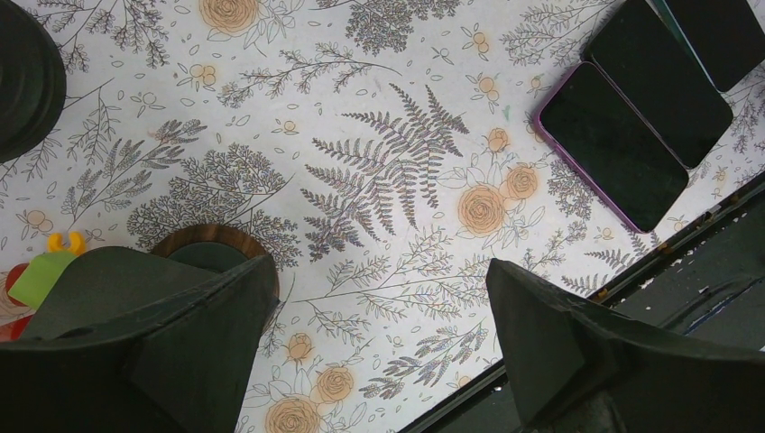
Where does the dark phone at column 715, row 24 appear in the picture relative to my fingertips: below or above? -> In the picture, the dark phone at column 715, row 24 is above the fingertips.
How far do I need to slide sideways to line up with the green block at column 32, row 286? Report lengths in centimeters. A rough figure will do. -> Maybe 18 centimeters left.
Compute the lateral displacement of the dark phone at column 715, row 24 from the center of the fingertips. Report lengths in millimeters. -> 289 millimeters right, approximately.
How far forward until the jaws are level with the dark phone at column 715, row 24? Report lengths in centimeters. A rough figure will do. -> Roughly 26 centimeters ahead of the tips.
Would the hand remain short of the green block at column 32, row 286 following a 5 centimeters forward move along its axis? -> No.
